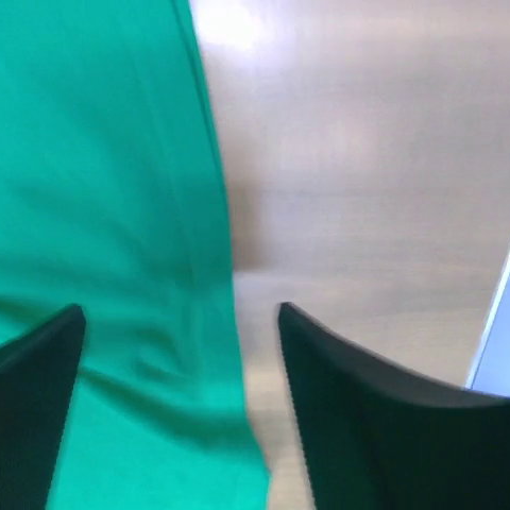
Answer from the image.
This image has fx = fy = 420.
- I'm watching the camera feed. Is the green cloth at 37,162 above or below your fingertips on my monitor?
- Above.
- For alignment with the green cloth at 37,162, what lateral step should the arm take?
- Left by 5.8 centimeters.
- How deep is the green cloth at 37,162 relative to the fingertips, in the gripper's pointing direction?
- 5.8 centimeters.
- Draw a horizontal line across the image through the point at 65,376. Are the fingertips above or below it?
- Above.
